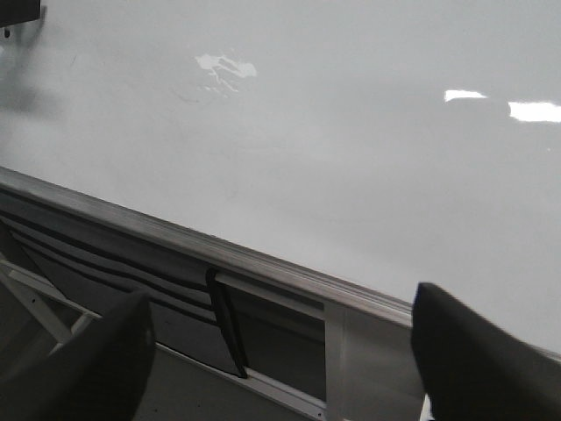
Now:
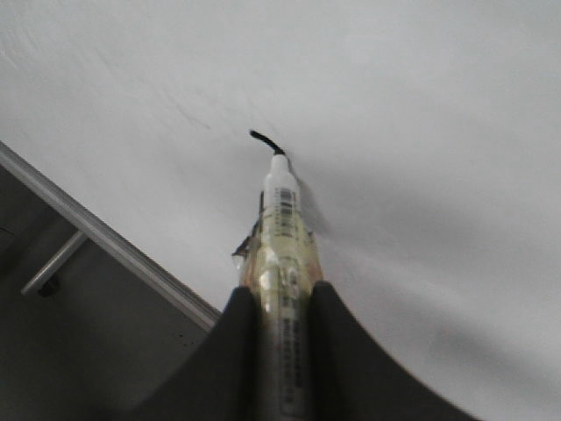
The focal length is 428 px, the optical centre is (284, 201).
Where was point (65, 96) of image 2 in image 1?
[109, 115]
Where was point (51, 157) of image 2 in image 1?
[92, 165]
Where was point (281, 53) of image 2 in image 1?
[237, 46]
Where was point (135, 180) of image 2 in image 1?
[156, 155]
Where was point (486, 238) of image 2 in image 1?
[341, 100]
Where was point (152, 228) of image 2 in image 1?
[166, 187]
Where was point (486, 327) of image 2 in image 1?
[356, 149]
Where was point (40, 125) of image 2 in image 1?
[87, 144]
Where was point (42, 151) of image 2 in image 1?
[85, 164]
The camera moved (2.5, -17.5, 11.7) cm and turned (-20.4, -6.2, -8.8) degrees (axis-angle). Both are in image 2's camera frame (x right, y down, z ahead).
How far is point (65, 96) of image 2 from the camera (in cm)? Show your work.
Match in image 1: (109, 115)
Lens distortion: small
Corrected for the turn = (109, 115) rotated by (20.4, 6.2, 8.8) degrees = (167, -84)
Parallax in y = -84 - 96 = -180 px
Pixels from centre = -84 - 201 = -285 px
Depth = (focal length * move down - pixels from centre * move ahead) / parallax = (428 * (-17.5) - (-285) * 11.7) / (-180) = (-7490 - (-3334.5)) / (-180) = -4155.5 / (-180) = 23.1 cm
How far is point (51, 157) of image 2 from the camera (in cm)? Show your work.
Match in image 1: (92, 165)
Lens distortion: small
Corrected for the turn = (92, 165) rotated by (20.4, 6.2, 8.8) degrees = (148, -24)
Parallax in y = -24 - 157 = -181 px
Pixels from centre = -24 - 201 = -225 px
Depth = (focal length * move down - pixels from centre * move ahead) / parallax = (428 * (-17.5) - (-225) * 11.7) / (-181) = (-7490 - (-2632.5)) / (-181) = -4857.5 / (-181) = 26.8 cm
